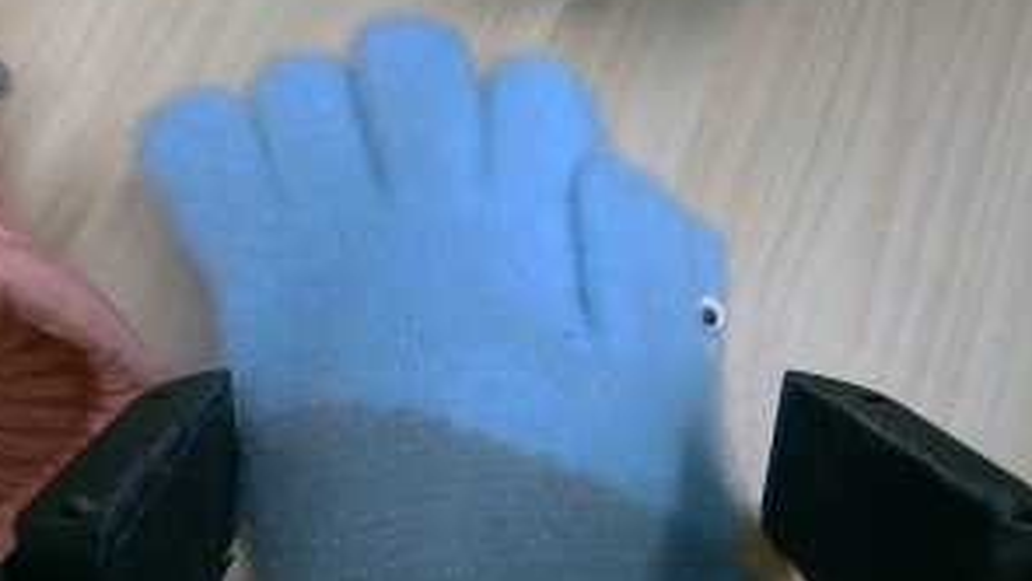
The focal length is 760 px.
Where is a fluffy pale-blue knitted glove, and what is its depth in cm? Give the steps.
Position in the image: (467, 278)
Opposite edges: (247, 498), (714, 365)
Size in the image = sqrt((714 - 247)^2 + (498 - 365)^2) = 486 px
Actual size ≈ 6.3 cm
Distance = focal length * actual size / size in the image = 760 * 6.3 / 486 = 9.9 cm
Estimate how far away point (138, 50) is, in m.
0.143
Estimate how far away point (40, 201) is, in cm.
13.3
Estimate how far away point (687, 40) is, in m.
0.149
